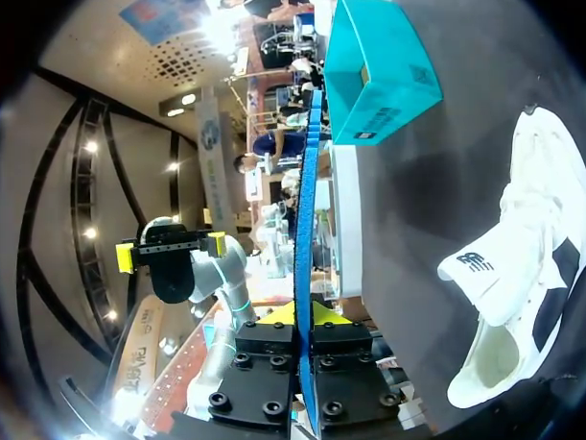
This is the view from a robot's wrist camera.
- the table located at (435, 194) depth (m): 0.308
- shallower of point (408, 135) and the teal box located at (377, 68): teal box located at (377, 68)
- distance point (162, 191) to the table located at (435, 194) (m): 7.437
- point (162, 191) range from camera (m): 5.908
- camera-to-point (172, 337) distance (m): 3.466
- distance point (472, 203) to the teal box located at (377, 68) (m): 0.247
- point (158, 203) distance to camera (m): 5.708
